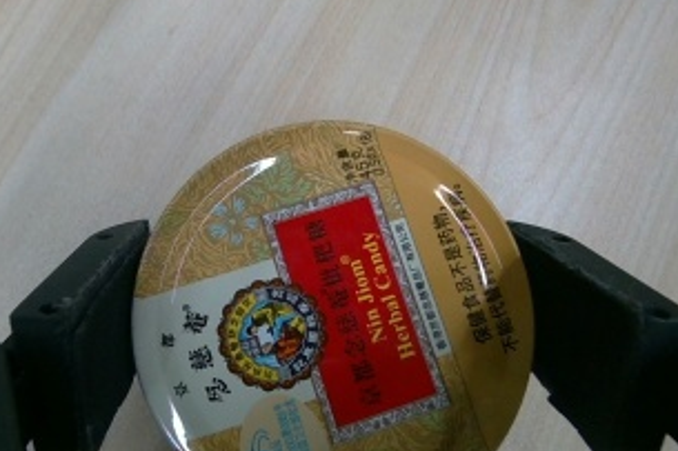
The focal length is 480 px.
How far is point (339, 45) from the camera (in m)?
0.136
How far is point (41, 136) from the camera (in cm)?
12.7
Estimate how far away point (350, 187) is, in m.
0.081
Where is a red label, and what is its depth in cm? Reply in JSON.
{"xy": [374, 369], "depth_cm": 7.8}
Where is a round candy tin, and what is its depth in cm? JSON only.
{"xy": [332, 325], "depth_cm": 7.9}
